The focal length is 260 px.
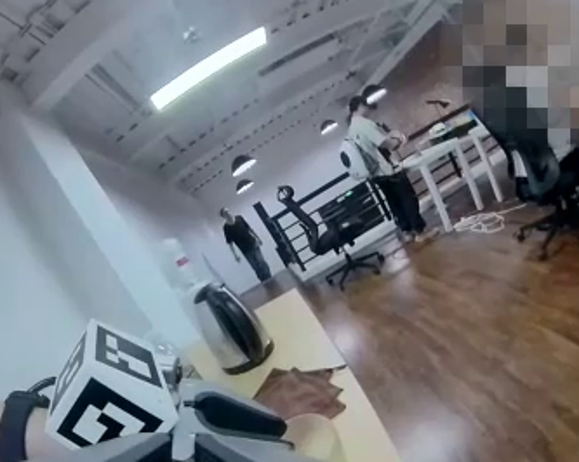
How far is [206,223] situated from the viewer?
16.204 feet

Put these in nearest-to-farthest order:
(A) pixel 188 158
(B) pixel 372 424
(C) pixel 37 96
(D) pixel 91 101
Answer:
1. (B) pixel 372 424
2. (C) pixel 37 96
3. (D) pixel 91 101
4. (A) pixel 188 158

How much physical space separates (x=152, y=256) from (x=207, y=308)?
5.263 ft

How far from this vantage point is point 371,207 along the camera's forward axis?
354.0cm

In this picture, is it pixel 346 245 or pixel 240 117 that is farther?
pixel 240 117

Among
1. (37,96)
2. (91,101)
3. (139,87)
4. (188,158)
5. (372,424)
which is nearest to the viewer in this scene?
(372,424)

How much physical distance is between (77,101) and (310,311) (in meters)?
2.83

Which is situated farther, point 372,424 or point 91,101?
point 91,101

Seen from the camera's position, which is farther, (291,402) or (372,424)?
(291,402)

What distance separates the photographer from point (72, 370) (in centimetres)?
10.0

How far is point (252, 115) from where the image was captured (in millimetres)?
4880

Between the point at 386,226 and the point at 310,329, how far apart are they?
3223 millimetres

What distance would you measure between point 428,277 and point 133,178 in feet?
11.89

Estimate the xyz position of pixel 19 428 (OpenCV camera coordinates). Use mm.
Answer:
(-185, 135, 83)

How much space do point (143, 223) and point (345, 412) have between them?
9.916ft

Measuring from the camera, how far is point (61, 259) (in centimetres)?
108.6

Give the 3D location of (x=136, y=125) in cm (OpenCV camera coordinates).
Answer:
(-184.0, -149.5, 309.0)

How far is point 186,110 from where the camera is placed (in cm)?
327.6

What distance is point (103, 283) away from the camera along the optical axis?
45.12 inches

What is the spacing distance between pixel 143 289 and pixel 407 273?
2.18m

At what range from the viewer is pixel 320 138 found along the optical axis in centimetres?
566.2

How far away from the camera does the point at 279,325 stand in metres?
0.74

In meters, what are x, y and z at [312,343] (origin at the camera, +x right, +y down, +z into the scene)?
(0.061, 0.241, 0.567)
